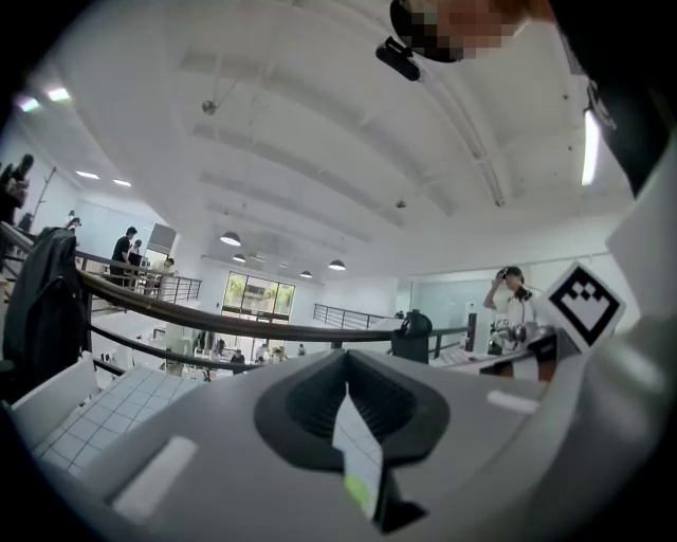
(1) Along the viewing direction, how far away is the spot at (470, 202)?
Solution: Roughly 269.3 cm.
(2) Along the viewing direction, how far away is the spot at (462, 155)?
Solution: Roughly 180.5 cm.
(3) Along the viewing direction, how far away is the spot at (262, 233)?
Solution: Roughly 489.2 cm.
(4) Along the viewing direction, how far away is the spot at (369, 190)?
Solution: Roughly 313.3 cm.
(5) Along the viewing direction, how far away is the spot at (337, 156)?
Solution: Roughly 245.1 cm.
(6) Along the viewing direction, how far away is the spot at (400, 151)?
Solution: Roughly 210.5 cm.
